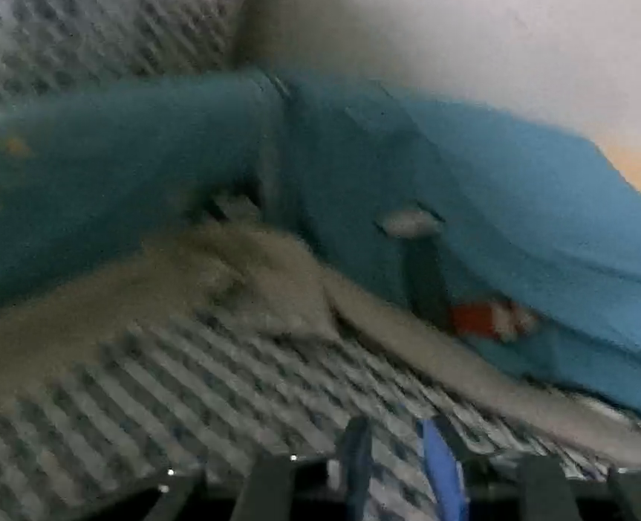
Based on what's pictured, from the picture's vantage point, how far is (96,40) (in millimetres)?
451

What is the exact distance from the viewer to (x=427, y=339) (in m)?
0.368

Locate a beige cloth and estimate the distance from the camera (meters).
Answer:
(215, 273), 0.410 meters

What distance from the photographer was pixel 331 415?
29.8 centimetres

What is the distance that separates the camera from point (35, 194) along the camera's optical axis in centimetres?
33.4

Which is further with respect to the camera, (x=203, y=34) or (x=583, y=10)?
(x=203, y=34)

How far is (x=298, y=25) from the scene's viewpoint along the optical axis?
0.595m

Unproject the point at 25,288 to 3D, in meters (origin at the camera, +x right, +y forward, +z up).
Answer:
(-0.205, 0.346, -0.016)

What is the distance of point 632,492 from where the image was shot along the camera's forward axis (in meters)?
0.075

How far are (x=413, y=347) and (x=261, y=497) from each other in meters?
0.284

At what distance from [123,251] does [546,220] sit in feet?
1.000

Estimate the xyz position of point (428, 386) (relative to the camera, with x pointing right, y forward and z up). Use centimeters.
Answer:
(6.5, 33.0, -7.7)

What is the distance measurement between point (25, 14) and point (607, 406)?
0.530 meters

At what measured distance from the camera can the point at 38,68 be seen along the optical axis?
1.355ft

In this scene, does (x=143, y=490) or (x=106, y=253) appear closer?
(x=143, y=490)

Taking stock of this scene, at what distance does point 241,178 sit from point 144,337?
0.595 ft

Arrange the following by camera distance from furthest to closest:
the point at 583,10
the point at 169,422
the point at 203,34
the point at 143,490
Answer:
the point at 203,34, the point at 583,10, the point at 169,422, the point at 143,490

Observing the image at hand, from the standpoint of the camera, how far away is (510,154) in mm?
376

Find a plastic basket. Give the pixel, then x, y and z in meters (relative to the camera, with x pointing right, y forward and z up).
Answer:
(82, 13), at (-0.216, 0.425, 0.217)
